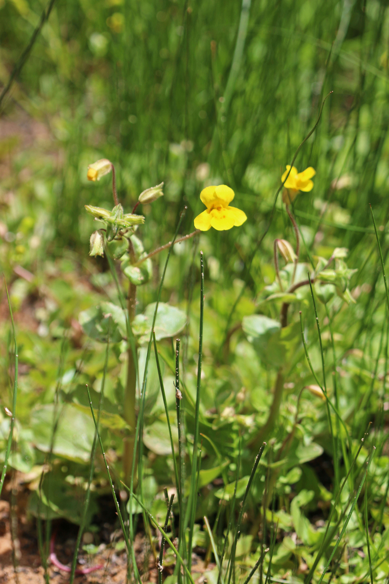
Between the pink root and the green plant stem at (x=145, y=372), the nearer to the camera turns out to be the green plant stem.
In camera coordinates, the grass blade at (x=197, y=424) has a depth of 28.7cm.
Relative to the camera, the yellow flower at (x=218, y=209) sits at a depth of 32.4cm.
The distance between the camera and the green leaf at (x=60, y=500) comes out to 36.5cm.
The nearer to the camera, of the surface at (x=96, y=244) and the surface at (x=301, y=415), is the surface at (x=96, y=244).
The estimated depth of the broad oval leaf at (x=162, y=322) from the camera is 34.2cm.
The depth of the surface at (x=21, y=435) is 36.9cm.
